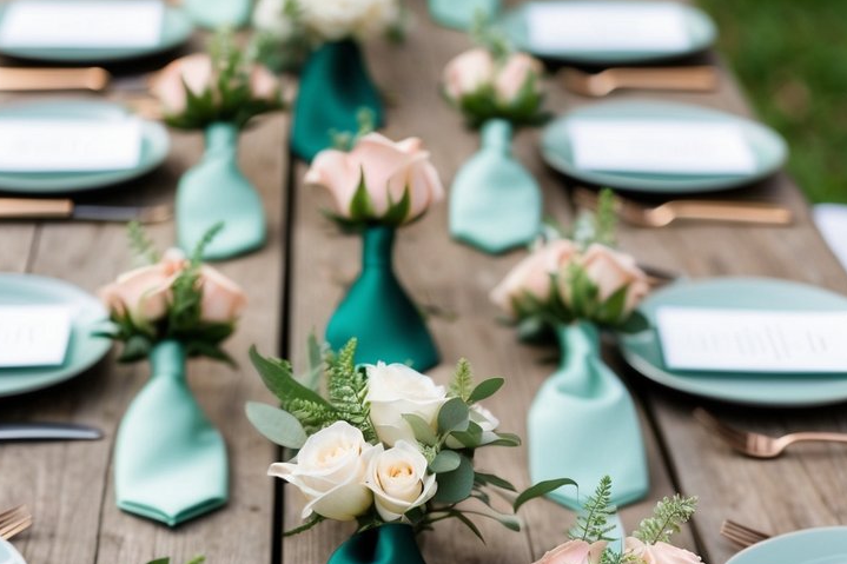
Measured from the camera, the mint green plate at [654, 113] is 2.2 m away.
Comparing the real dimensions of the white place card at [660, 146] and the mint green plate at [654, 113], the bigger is the mint green plate.
